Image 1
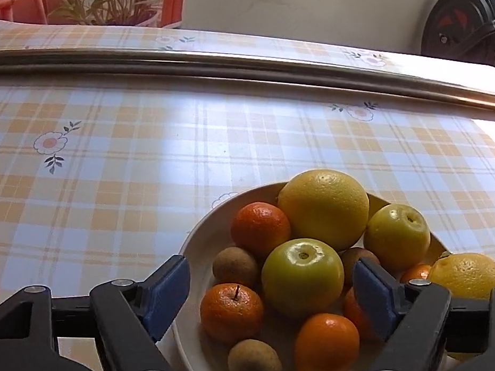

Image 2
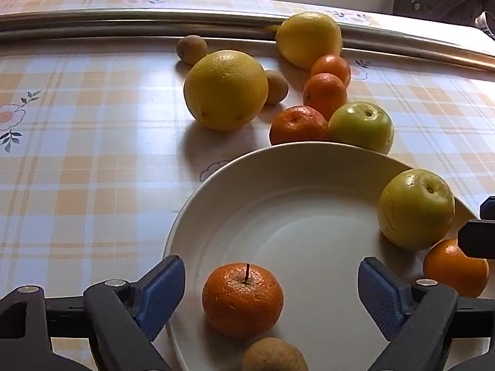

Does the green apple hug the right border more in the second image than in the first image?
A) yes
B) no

A

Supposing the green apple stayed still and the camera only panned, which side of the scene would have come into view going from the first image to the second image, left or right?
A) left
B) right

A

